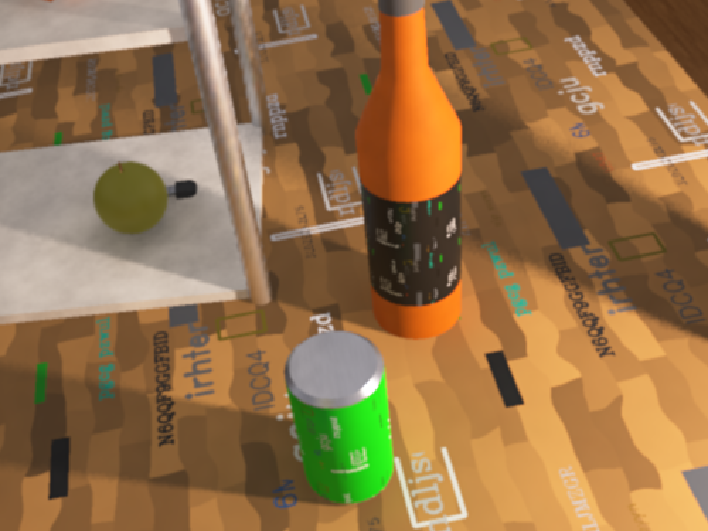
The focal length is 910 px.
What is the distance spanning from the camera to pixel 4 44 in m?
0.637

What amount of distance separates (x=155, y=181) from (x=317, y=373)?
342mm

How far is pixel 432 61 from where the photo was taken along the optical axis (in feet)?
3.519

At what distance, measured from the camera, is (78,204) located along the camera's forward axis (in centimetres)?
92.0

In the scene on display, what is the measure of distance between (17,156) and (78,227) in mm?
161

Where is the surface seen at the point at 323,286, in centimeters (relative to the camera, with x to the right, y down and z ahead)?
(-2.8, 1.9, 82.0)

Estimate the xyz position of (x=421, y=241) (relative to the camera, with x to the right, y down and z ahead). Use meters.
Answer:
(0.050, -0.018, 0.689)

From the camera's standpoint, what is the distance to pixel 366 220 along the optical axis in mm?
707

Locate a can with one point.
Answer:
(340, 415)

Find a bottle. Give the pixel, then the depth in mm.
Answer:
[409,174], 645 mm

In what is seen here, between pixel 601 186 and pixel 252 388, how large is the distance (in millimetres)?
393

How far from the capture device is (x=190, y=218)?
888mm

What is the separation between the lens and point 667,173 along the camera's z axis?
2.925 feet

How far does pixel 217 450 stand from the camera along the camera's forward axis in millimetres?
699

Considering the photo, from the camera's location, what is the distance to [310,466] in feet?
2.088
